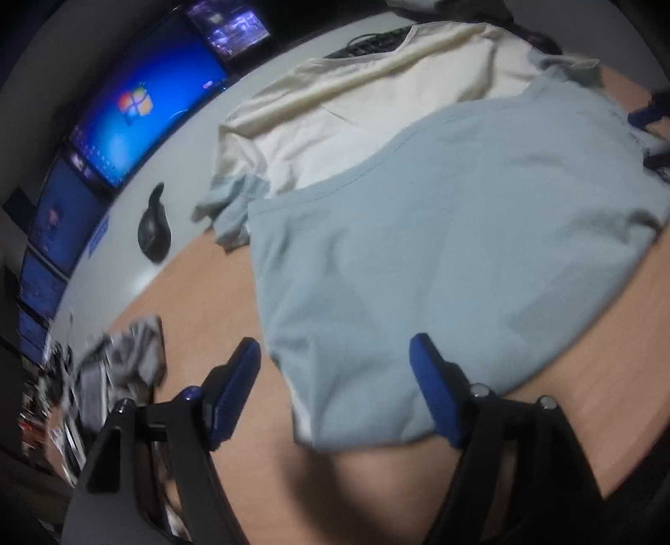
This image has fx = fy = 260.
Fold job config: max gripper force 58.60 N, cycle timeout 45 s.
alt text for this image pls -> Two-tone shirt laid flat on desk
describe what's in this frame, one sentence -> A grey-blue and cream shirt lies spread out on a wooden desk in front of a black gripper with blue pads, with a mouse, crumpled grey fabric and several lit monitors around it.
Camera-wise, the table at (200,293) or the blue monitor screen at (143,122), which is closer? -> the table
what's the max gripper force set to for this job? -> The max gripper force is set to 58.60 N.
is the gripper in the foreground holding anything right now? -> No, its jaws are open with nothing held between them.
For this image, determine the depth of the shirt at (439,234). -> 13.3 centimeters
